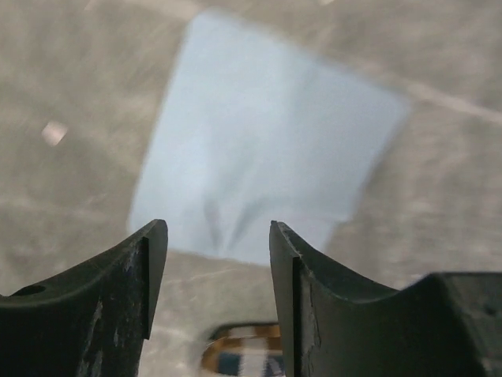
Q: checking depth order, the light-blue cloth or the plaid case at <242, 353> nearer the camera?
A. the plaid case
B. the light-blue cloth
A: B
Q: Would you mind estimating how wide the light-blue cloth is?
A. 13.5 centimetres
B. 5.0 centimetres
C. 8.2 centimetres
D. 22.4 centimetres
A: A
Q: Q: distance between the plaid case at <242, 353> and the light-blue cloth at <277, 126>?
A. 7.6 centimetres
B. 15.9 centimetres
A: B
